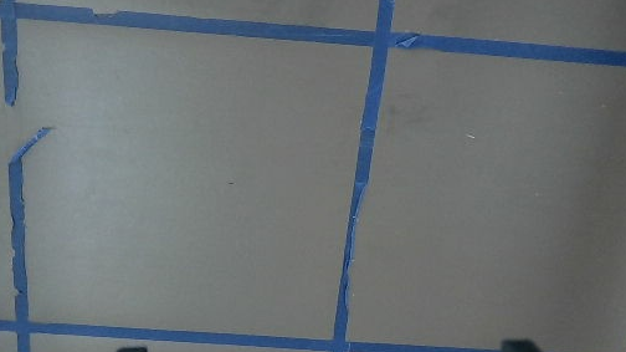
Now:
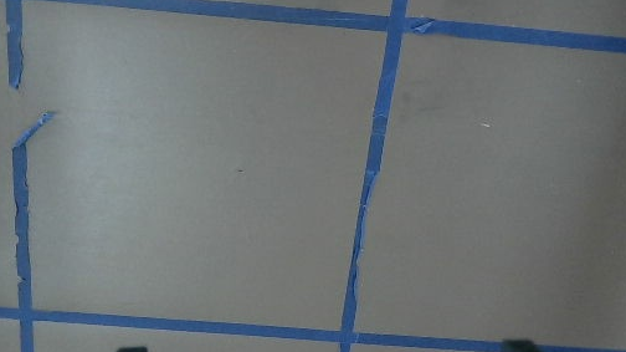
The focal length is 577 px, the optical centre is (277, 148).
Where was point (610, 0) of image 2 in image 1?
[590, 14]
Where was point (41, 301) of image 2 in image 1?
[37, 313]
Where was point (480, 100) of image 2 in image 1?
[465, 112]
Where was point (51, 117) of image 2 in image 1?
[46, 133]
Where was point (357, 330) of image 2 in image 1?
[349, 339]
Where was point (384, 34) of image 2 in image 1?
[370, 48]
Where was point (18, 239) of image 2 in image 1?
[14, 252]
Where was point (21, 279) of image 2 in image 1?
[18, 292]
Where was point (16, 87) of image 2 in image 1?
[12, 104]
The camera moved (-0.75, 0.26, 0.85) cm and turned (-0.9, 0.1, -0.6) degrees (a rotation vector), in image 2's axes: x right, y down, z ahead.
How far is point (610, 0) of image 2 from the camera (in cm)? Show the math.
Same point in image 1: (590, 14)
Lens distortion: small
Corrected for the turn = (590, 14) rotated by (0.9, -0.1, 0.6) degrees = (591, 8)
Parallax in x = 591 − 610 = -19 px
Pixels from centre = 591 − 277 = 314 px
Depth = (focal length × move right − pixels from centre × move ahead) ÷ parallax = (577 × (-0.75) − 314 × 0.85) ÷ (-19) = (-432.75 − 266.9) ÷ (-19) = -699.65 ÷ (-19) = 36.8 cm
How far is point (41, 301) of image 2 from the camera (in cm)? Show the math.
Same point in image 1: (37, 313)
Lens distortion: small
Corrected for the turn = (37, 313) rotated by (0.9, -0.1, 0.6) degrees = (35, 301)
Parallax in x = 35 − 41 = -6 px, too small to triangulate
Estimated depth ≈ 43.1 cm
